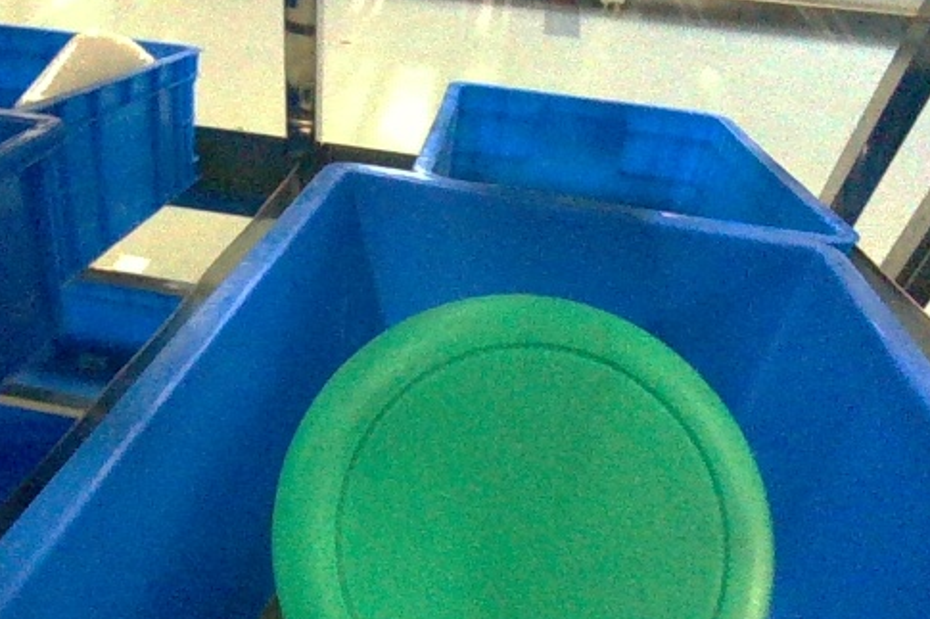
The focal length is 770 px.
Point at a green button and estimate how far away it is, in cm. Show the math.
Pixel: (522, 547)
Edge pixels: (273, 550), (773, 550)
Size in the image = 773 - 273 = 500 px
True size ≈ 4.2 cm
Distance = focal length · true size / size in the image = 770 · 4.2 / 500 = 6.5 cm
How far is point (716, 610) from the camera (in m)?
0.06
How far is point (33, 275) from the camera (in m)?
0.58
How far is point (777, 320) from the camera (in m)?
0.54
